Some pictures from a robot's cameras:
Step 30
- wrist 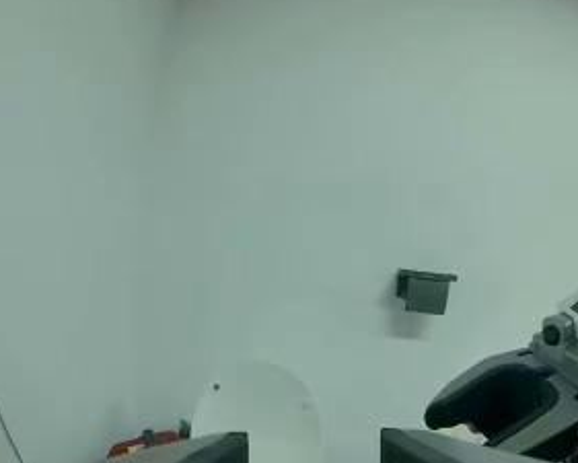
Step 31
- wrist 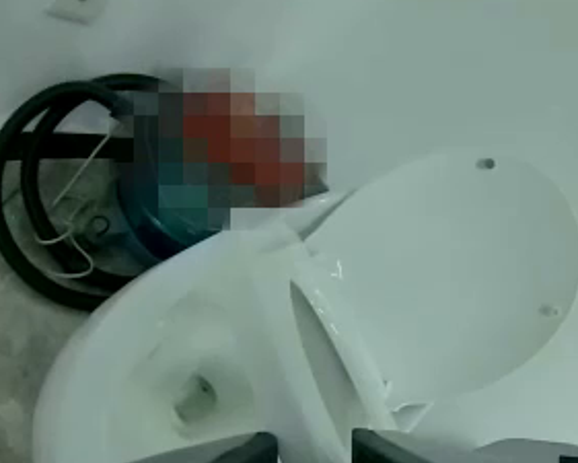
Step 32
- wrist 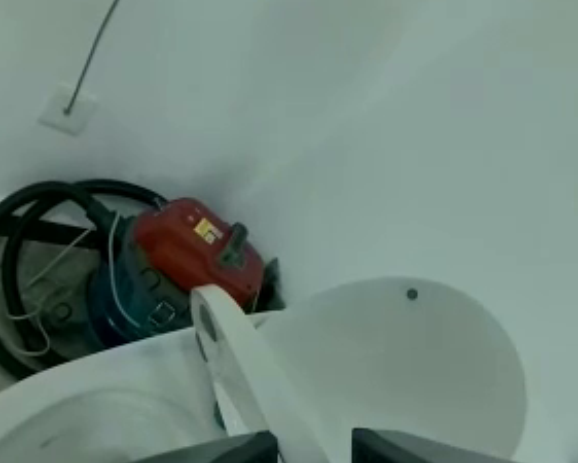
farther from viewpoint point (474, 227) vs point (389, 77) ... point (389, 77)
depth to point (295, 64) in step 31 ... 90 centimeters
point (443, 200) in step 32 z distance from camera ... 71 centimeters
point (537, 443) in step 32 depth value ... 46 centimeters
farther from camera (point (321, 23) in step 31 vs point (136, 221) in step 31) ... point (321, 23) in step 31
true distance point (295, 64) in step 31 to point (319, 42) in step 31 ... 10 centimeters
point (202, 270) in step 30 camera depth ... 117 centimeters
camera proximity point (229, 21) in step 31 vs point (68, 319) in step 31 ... point (68, 319) in step 31
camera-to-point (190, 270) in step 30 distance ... 118 centimeters
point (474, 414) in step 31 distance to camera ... 73 centimeters
